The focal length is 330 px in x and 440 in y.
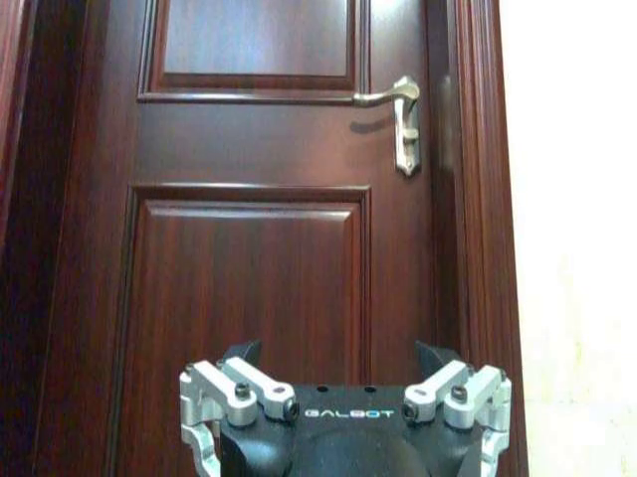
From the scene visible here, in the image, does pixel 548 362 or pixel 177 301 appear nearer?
pixel 548 362

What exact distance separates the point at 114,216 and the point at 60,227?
9.0cm

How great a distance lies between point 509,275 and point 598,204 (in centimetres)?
17.4

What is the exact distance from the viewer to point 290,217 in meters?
0.577

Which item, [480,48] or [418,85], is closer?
[480,48]

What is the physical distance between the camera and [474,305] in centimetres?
45.8

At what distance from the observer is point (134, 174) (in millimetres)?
584

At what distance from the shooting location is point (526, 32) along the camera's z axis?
523mm

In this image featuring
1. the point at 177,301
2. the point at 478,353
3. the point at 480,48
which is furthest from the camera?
the point at 177,301

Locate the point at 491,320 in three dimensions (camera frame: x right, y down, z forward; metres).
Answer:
(0.234, 0.084, 0.447)

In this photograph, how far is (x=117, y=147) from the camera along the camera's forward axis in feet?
1.937

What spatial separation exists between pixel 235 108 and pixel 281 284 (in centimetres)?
26.2

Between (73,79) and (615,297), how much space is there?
0.932m

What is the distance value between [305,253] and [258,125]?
0.200 meters

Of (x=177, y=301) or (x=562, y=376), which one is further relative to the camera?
(x=177, y=301)

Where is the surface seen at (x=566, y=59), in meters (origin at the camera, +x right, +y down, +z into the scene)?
(0.389, -0.216, 0.514)

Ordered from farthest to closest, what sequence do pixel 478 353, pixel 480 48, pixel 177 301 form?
pixel 177 301 > pixel 480 48 > pixel 478 353

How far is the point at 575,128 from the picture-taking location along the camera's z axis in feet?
1.634

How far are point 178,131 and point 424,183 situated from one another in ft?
1.492

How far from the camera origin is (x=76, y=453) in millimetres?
523

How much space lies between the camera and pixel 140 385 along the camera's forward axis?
0.539 metres

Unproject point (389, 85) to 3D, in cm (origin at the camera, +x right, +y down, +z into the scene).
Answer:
(12.6, -21.8, 61.1)

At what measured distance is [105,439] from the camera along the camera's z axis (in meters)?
0.527
